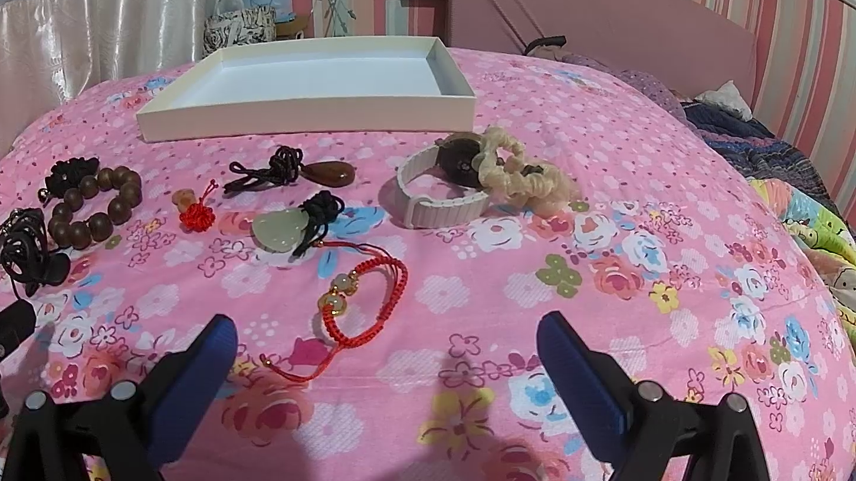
Operator: What horizontal direction, left or right, takes the sheer cream scrunchie to the jade pendant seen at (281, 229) in this picture?
Robot: left
Operator: Which vertical direction in the image is the sheer cream scrunchie from the white tray seen at (346, 82)? Answer up or down.
Robot: down
Operator: To bring the jade pendant to the watch, is the motion to the right or to the left in the image?
Robot: right
Operator: Seen from the camera, does the white tray seen at (346, 82) have to move closer or farther to get over to the jade pendant?
Robot: closer
Operator: Given that the white tray seen at (346, 82) won't move, must the sheer cream scrunchie go left or right to reach it?
Robot: left
Operator: For reaching the jade pendant, does the white tray seen at (346, 82) go up or down in the picture?
Robot: down
Operator: Which way does the jade pendant have to go in the picture to reach the watch? Up or down?
Robot: up
